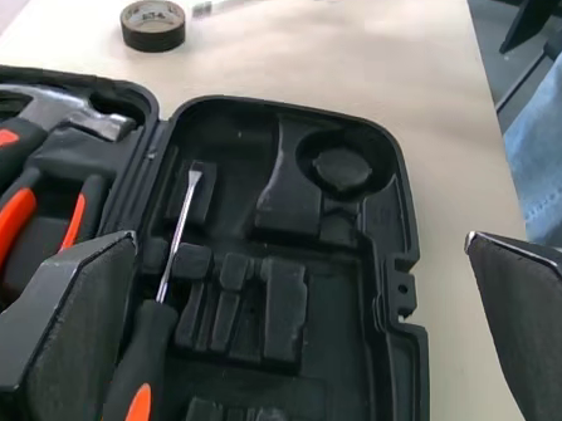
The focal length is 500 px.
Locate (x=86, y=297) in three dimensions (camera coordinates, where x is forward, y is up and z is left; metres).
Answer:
(0.074, -0.013, 0.030)

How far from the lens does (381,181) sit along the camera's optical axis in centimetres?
29.0

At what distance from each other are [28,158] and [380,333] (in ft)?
0.674

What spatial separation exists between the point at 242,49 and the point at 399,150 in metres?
0.172

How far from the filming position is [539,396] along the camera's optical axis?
79mm

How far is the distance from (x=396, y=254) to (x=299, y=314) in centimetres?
5.8

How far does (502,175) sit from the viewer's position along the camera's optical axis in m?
0.337

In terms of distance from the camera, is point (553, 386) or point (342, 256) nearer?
point (553, 386)

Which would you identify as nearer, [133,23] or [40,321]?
[40,321]

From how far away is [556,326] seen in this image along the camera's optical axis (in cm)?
7.5

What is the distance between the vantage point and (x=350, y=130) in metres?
0.310

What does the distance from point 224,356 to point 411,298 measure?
88 millimetres

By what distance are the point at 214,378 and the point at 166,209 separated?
9.3cm

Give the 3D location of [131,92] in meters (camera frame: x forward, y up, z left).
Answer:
(0.308, 0.074, 0.094)

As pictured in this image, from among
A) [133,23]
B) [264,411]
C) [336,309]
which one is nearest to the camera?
[264,411]

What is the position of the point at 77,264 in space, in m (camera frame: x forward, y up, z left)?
(0.077, -0.009, 0.032)

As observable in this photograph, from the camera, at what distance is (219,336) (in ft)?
0.708

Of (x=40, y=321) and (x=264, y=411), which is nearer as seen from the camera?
(x=40, y=321)

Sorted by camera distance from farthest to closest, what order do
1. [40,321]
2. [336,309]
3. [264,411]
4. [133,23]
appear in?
[133,23], [336,309], [264,411], [40,321]

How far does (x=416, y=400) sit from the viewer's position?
0.655 feet

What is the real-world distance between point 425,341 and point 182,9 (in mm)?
328

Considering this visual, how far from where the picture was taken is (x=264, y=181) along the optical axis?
283mm

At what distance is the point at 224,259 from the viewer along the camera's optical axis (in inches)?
9.21
